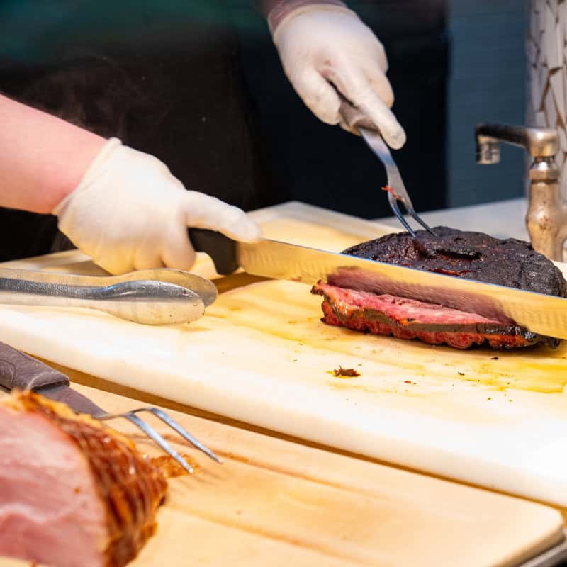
As for the point at (178, 145) and the meat fork at (387, 161), the farther away is the point at (178, 145).
Out of the metal faucet and the carving knife, closest to the camera is the carving knife.
Measured in 3D, the distance from the meat fork at (387, 161) to the metal faucet at (545, 188) is 0.17 m.
Measured from the camera, the white latex glove at (141, 214) is 1.23 m away.
Seen from the camera, the point at (53, 433) lies at a depth of 0.87 m.
The estimated depth of the point at (444, 87) from the camera is 1.71 m.
Judging by eye, the point at (222, 82) is 1.52 m from the camera.
